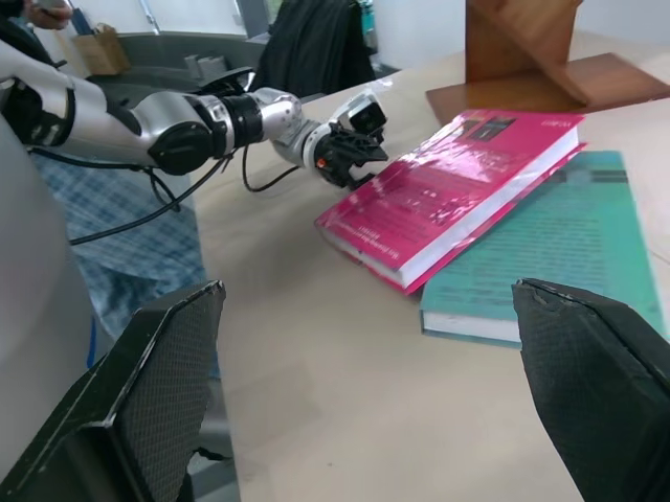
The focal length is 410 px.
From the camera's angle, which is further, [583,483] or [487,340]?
[487,340]

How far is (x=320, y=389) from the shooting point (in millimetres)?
330

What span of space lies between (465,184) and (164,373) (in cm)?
36.0

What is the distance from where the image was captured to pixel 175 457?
0.233 ft

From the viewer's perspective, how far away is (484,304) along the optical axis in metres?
0.325

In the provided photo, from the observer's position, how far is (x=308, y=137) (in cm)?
48.1

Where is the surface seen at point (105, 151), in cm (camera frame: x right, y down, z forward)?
(-20.0, -8.8, 36.6)

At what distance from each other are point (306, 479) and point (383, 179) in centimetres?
30.0

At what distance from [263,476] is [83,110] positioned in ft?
1.060

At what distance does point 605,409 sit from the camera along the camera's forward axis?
0.066 metres

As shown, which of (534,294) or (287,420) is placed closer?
(534,294)

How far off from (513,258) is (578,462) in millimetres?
306

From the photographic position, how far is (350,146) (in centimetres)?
46.2

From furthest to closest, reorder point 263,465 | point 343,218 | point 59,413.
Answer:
point 343,218, point 263,465, point 59,413

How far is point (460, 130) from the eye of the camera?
0.467 meters

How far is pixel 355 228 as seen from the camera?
40.4 cm

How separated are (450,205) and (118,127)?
0.303 meters

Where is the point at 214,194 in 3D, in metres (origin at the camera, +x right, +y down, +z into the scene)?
(-0.169, -0.083, 0.606)

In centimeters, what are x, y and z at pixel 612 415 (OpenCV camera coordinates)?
(4.5, 2.6, 6.4)

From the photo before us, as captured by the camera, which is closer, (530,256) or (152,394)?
(152,394)

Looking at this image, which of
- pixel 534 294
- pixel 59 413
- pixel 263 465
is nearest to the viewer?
pixel 59 413

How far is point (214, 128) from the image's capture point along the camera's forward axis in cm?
42.0
